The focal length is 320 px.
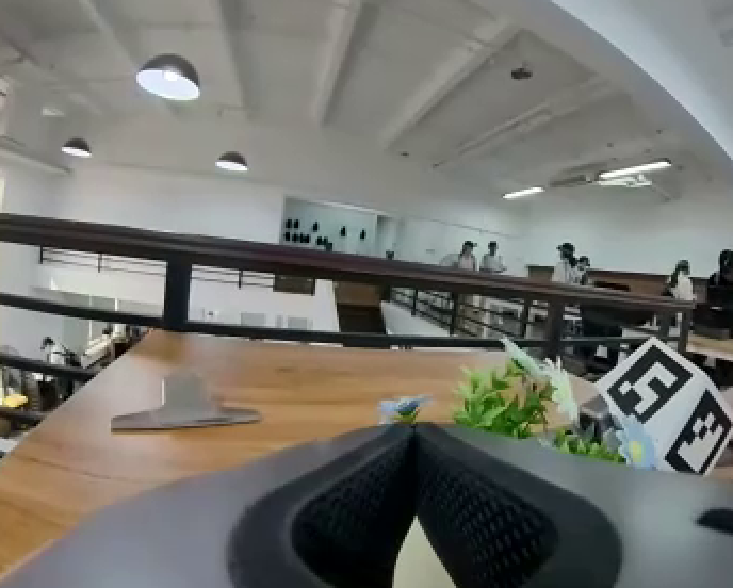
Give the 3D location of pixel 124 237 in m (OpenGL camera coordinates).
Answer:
(-0.623, 0.133, -0.738)

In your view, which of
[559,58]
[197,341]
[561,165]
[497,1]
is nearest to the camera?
[197,341]

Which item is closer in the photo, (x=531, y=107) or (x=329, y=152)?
(x=531, y=107)

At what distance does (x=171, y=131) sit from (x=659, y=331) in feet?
23.725

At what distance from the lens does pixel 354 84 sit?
422.1cm

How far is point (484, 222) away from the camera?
604.2 cm

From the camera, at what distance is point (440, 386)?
0.603m

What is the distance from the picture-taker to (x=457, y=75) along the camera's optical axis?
3.339 metres

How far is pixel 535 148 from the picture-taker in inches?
182.68

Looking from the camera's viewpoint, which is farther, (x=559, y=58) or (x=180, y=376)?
(x=559, y=58)

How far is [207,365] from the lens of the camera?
0.557 meters

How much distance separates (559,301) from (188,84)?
9.468 feet

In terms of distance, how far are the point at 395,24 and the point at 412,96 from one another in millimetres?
1479

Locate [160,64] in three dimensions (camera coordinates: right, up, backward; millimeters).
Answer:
(-1588, 1643, -1897)

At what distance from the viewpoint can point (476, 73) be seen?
3277 mm

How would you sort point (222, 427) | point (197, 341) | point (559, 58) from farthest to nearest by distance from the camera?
1. point (559, 58)
2. point (197, 341)
3. point (222, 427)

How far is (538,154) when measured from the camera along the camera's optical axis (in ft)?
15.819

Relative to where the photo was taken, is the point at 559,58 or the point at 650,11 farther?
the point at 559,58

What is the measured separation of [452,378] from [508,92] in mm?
4296

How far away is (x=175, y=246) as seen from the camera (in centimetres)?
76.9

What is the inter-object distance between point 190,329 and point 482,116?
492.1 centimetres

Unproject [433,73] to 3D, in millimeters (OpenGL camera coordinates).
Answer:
(814, 2911, -3620)

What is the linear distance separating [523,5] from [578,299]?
1.267 meters
